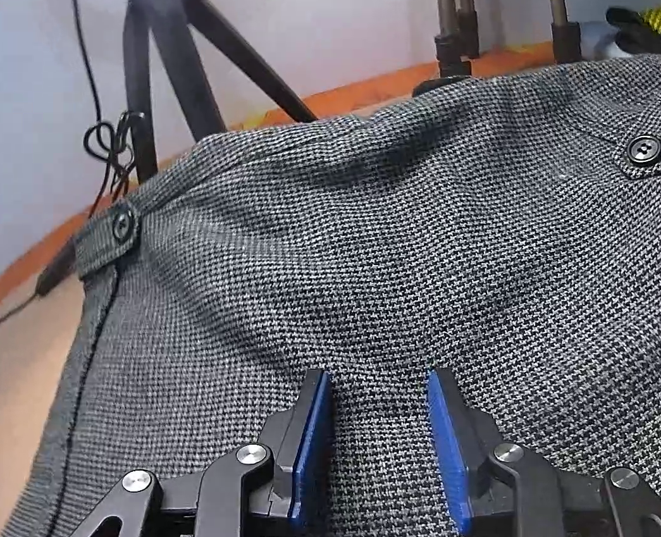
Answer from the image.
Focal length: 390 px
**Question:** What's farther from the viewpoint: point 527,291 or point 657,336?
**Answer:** Point 527,291

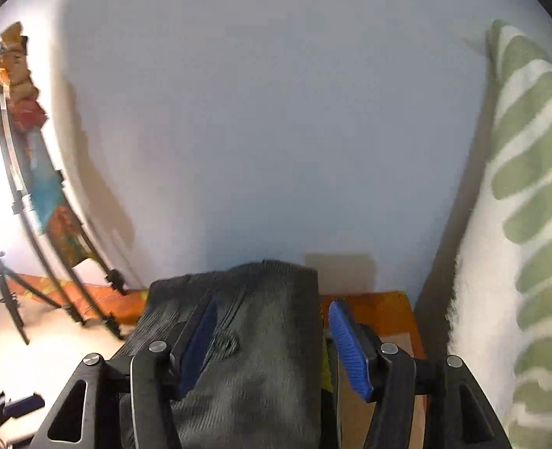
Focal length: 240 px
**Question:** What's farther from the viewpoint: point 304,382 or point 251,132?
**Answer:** Point 251,132

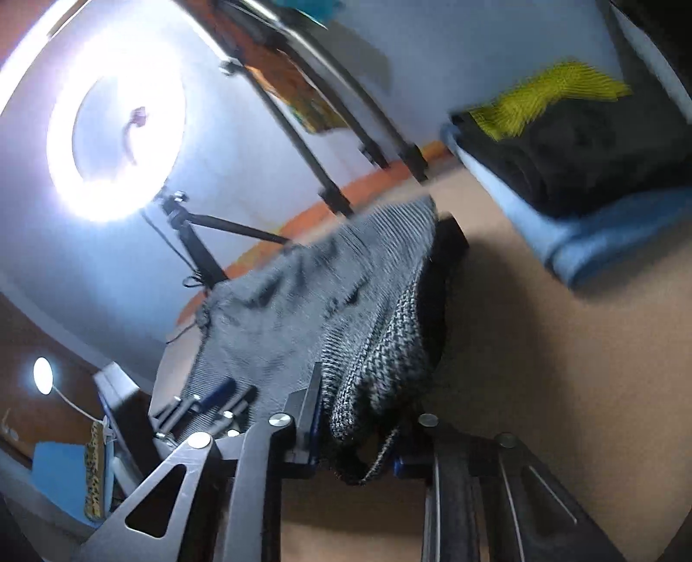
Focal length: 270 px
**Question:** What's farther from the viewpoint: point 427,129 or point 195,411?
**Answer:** Point 427,129

